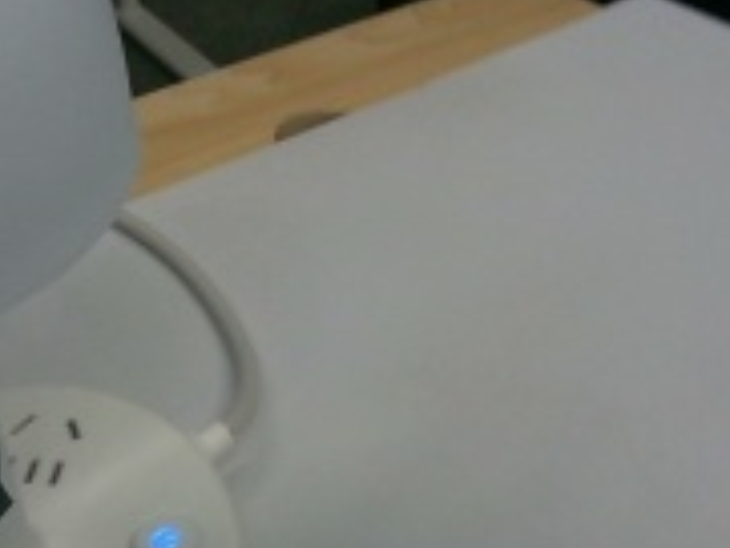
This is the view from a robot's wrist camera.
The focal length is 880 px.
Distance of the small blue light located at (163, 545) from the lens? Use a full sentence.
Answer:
The picture puts the small blue light located at (163, 545) at a depth of 21 centimeters.
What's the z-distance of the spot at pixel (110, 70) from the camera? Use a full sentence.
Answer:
The camera sees the spot at pixel (110, 70) at a depth of 12 centimeters.
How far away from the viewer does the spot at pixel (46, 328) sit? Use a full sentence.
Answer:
From the look of it, the spot at pixel (46, 328) is 30 centimeters from the camera.
